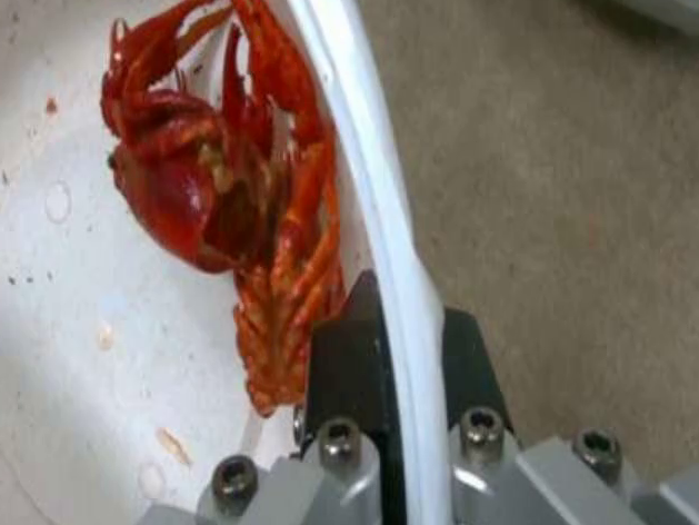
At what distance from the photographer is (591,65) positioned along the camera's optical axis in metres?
0.660

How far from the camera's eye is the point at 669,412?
2.114 ft

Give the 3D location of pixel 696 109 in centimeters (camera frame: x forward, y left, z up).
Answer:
(62.6, -40.0, 13.2)

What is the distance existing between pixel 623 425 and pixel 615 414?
0.013 m

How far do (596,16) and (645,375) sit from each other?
0.329 m

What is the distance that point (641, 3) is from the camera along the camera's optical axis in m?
0.588

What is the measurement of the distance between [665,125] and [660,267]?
125 mm

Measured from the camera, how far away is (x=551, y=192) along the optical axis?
680mm

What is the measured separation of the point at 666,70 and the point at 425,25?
0.963 feet

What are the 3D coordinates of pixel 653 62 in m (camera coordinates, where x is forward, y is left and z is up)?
(0.638, -0.358, 0.176)

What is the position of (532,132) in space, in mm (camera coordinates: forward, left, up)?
(686, -231, 122)

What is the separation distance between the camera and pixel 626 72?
25.52 inches

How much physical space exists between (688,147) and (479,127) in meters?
0.239

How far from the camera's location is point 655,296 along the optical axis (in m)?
0.645

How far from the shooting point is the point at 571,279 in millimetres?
676

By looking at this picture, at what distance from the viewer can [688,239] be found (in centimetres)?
63.2

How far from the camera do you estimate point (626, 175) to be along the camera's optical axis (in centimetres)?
65.2

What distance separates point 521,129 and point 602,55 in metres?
0.112
